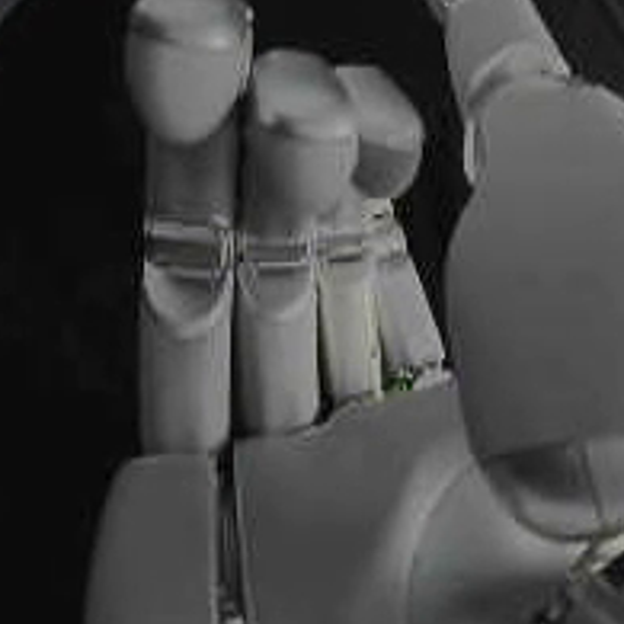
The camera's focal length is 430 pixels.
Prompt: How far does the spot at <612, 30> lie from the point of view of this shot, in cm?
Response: 76.0

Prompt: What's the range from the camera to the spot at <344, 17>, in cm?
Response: 58.6

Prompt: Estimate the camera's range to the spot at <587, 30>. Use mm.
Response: 735

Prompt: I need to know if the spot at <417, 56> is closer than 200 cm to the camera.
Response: Yes.

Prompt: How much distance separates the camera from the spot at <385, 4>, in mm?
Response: 603

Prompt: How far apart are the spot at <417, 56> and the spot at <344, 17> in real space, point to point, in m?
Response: 0.135

